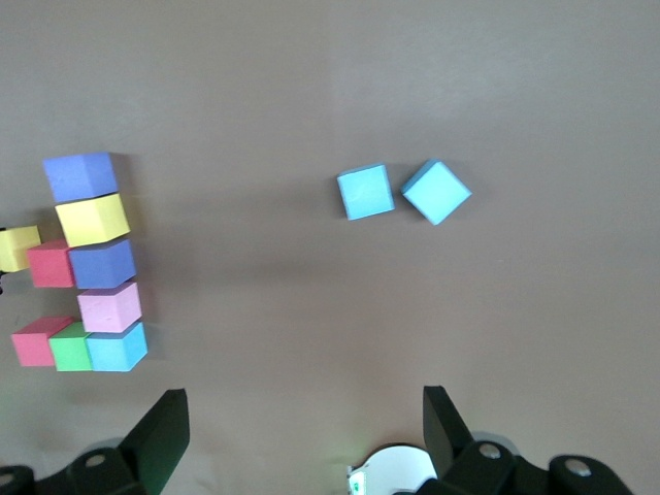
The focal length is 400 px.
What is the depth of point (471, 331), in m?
0.625
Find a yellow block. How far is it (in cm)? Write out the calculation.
Pixel: (93, 221)
Opposite edges: (89, 200), (97, 242)
Size in the image = sqrt((97 - 89)**2 + (242 - 200)**2) = 43 px
Real size ~ 6.2 cm
Depth = focal length * real size / size in the image = 400 * 6.2 / 43 = 57.7 cm
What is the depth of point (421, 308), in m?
0.622
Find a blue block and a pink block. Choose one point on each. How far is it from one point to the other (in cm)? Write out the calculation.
Blue block: at (434, 190), depth ~ 51.9 cm
Pink block: at (108, 309), depth ~ 59.9 cm
Difference in the image plane ~ 50.0 cm
Depth difference = 59.9 - 51.9 = 8.0 cm
Total distance = sqrt(difference in the image plane**2 + depth difference**2) = sqrt(50.0**2 + 8.0**2) = 50.6 cm
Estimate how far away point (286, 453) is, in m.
0.730
